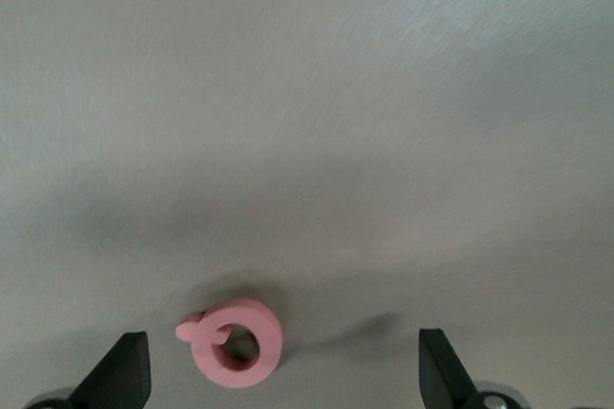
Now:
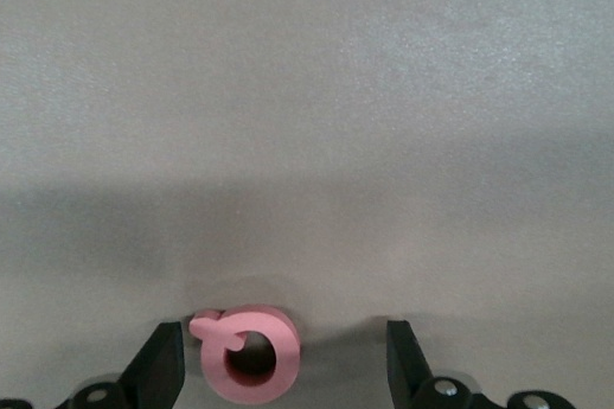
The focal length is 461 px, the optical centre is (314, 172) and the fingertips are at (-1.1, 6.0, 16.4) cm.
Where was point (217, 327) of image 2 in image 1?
[198, 328]
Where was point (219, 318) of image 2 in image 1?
[200, 319]
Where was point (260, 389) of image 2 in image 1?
[248, 372]
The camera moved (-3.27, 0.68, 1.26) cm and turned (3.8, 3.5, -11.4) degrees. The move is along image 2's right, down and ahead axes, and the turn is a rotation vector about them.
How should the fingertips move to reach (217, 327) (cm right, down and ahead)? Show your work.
Same point in image 1: (198, 328)
Lens distortion: small
Without the rotation = (198, 328) rotated by (-3.8, -3.5, 11.4) degrees = (131, 336)
Disparity in x = 131 - 217 = -86 px
Pixels from centre = 131 - 314 = -183 px
Depth = (focal length · move right - pixels from centre · move ahead) / disparity = (461 · (-3.27) - (-183) · 1.26) / (-86) = (-1507.47 - (-230.58)) / (-86) = -1276.89 / (-86) = 14.8 cm
Right of the camera = (x - centre x) · depth / focal length = (217 - 314) · 14.8 / 461 = -3.1 cm
Down from the camera = (y - centre y) · depth / focal length = (327 - 172) · 14.8 / 461 = 5.0 cm
From the fingertips = (right, down, depth) - fingertips = (-3.1, 5.0, 14.8) - (-1.1, 6.0, 16.4) = (-2.0, -1.0, -1.6) cm
Between the fingers? maybe
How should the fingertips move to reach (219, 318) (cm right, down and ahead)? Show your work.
Same point in image 1: (200, 319)
Lens distortion: small
Without the rotation = (200, 319) rotated by (-3.8, -3.5, 11.4) degrees = (136, 327)
Disparity in x = 136 - 219 = -83 px
Pixels from centre = 136 - 314 = -178 px
Depth = (focal length · move right - pixels from centre · move ahead) / disparity = (461 · (-3.27) - (-178) · 1.26) / (-83) = (-1507.47 - (-224.28)) / (-83) = -1283.19 / (-83) = 15.5 cm
Right of the camera = (x - centre x) · depth / focal length = (219 - 314) · 15.5 / 461 = -3.2 cm
Down from the camera = (y - centre y) · depth / focal length = (318 - 172) · 15.5 / 461 = 4.9 cm
From the fingertips = (right, down, depth) - fingertips = (-3.2, 4.9, 15.5) - (-1.1, 6.0, 16.4) = (-2.1, -1.1, -0.9) cm
Between the fingers? maybe
